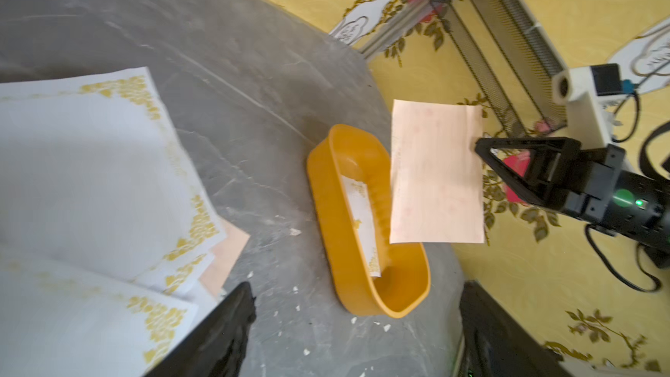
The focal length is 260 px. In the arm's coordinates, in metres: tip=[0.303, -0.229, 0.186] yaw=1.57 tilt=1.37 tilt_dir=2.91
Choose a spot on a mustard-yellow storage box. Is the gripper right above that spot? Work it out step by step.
Mustard-yellow storage box: pixel (343, 150)
Spot straight below the gripper: (162, 358)
Error right in the picture: about 0.137 m
Error up in the picture: about 0.276 m
Picture right, in the arm's axes = (cos(yaw), sin(yaw)) = (cos(1.57), sin(1.57)) = (0.001, 1.000)
Picture up, in the arm's axes = (-sin(yaw), cos(yaw)) = (-1.000, 0.001)
Move = error right * picture right + error up * picture up = 0.137 * (0.001, 1.000) + 0.276 * (-1.000, 0.001) = (-0.276, 0.137) m
Target = tip + move = (0.303, -0.229) + (-0.276, 0.137) = (0.027, -0.092) m
Length of the move = sqrt((-0.276)^2 + 0.137^2) = 0.308 m
Lined up (within 0.02 m)? 0.308 >= 0.02, so no
